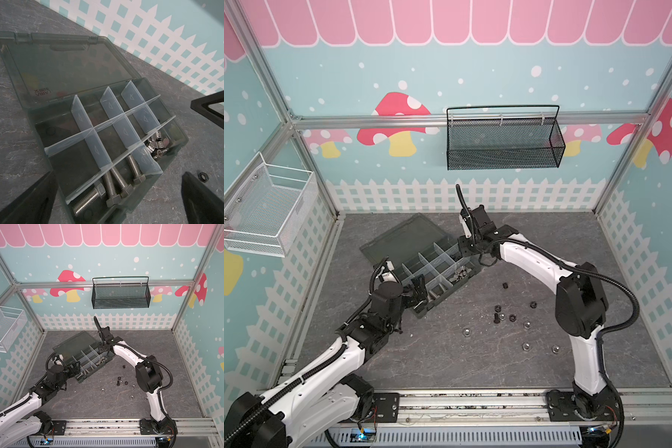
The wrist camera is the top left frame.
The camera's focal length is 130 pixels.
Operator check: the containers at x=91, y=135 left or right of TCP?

Left, no doubt.

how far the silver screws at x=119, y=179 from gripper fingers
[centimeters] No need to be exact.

I'd put it at 15 centimeters.

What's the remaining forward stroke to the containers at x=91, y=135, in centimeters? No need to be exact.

11 centimeters forward.

